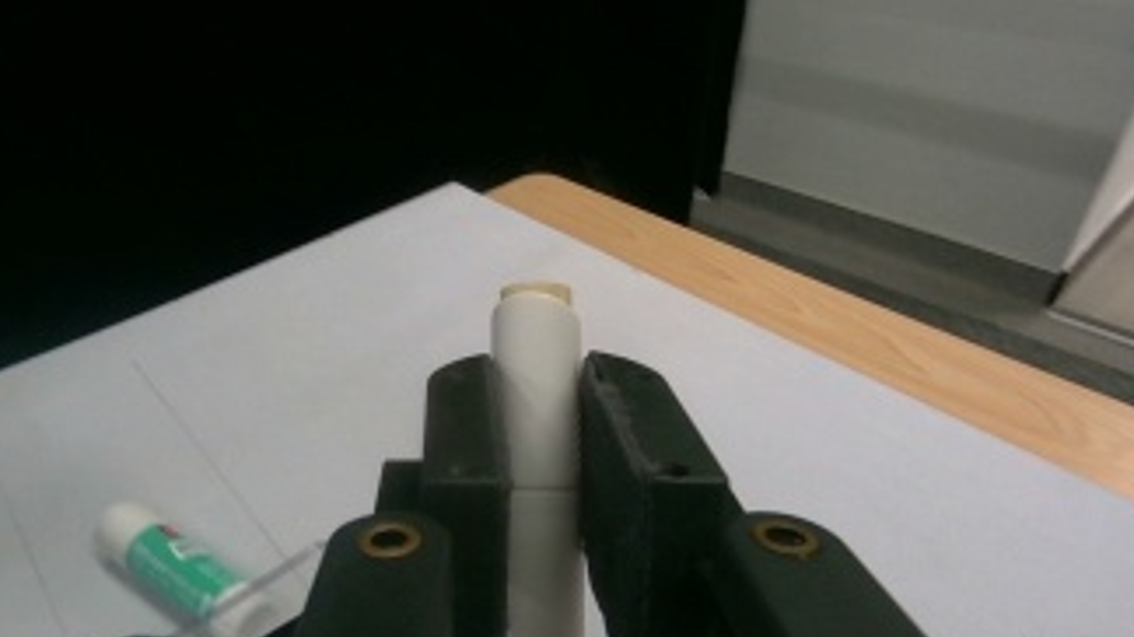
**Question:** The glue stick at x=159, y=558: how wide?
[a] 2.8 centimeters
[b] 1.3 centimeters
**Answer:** a

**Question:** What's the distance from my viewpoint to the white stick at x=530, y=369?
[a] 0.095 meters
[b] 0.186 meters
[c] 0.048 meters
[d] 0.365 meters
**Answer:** a

